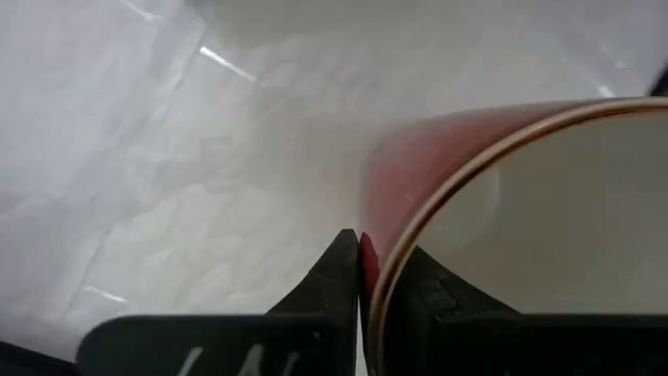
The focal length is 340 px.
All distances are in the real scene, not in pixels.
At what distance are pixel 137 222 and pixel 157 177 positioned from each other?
0.097 feet

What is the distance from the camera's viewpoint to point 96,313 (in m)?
0.200

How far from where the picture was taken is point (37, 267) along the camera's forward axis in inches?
7.34

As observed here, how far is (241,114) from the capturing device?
186 millimetres

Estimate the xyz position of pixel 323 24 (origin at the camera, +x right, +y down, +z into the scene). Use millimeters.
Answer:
(-7, -91, 183)

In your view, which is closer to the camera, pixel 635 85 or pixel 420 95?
pixel 420 95

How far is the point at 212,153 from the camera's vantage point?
18.8 cm

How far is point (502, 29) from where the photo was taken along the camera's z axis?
20.3cm

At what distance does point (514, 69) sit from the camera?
0.210 metres

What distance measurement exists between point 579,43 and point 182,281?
0.291 meters

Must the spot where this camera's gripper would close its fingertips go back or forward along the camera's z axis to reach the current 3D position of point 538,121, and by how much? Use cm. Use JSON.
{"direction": "back", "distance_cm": 3.6}

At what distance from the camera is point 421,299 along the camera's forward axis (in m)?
0.065

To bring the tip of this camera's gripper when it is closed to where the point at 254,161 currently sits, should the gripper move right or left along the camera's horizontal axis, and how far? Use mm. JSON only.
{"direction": "left", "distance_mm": 57}

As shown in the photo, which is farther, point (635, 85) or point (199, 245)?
point (635, 85)

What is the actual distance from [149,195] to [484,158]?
177 mm

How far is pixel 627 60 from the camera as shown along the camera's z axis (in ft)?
0.731

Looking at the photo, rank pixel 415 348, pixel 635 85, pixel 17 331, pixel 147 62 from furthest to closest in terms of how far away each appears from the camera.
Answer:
pixel 635 85 → pixel 17 331 → pixel 147 62 → pixel 415 348

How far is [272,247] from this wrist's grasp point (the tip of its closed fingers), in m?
0.113

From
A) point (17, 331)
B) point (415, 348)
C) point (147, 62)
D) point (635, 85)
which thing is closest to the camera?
point (415, 348)

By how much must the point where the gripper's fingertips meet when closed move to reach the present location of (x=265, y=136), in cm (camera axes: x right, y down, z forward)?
(-5.0, -5.0, 8.2)

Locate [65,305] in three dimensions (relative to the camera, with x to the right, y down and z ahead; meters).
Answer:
(-0.158, 0.066, 0.194)

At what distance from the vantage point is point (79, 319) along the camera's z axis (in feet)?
0.649

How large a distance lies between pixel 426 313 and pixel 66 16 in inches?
8.08

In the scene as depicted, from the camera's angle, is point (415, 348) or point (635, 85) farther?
point (635, 85)

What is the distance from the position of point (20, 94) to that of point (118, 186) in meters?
0.061

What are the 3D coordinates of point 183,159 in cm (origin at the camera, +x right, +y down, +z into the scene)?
(-8.5, -1.8, 18.6)
